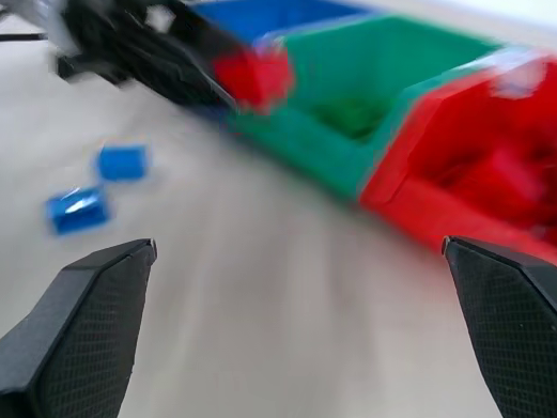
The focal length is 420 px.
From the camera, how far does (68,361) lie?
2.40 inches

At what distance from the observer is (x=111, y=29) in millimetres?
199

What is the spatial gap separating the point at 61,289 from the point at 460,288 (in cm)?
8.1

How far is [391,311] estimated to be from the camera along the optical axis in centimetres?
20.1

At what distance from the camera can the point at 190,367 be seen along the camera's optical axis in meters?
0.177

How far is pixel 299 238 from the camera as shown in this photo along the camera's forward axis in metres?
0.240

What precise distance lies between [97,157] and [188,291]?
0.126 meters

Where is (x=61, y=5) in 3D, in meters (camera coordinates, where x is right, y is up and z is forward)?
(-0.098, 0.092, 0.191)

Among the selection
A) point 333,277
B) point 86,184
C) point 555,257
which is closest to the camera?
point 555,257

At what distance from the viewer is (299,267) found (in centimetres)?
22.4

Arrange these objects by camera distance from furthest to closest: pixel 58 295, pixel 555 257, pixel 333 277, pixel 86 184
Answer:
pixel 86 184, pixel 333 277, pixel 555 257, pixel 58 295

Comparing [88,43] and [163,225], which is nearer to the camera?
[88,43]

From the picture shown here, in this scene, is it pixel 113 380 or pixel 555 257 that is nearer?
pixel 113 380

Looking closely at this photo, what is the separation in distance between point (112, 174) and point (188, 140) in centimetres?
7.0

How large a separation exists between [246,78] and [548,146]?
194mm

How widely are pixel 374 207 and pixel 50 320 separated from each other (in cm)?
18.8

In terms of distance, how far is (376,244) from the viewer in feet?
0.777

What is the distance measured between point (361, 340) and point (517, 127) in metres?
0.193

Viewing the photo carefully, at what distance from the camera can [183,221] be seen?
0.826 ft

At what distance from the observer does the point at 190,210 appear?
260 mm

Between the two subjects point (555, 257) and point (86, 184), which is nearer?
point (555, 257)

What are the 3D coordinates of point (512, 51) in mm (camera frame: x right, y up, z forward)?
(158, 106, 284)

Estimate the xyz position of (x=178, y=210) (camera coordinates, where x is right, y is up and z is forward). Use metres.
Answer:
(-0.062, -0.001, 0.260)
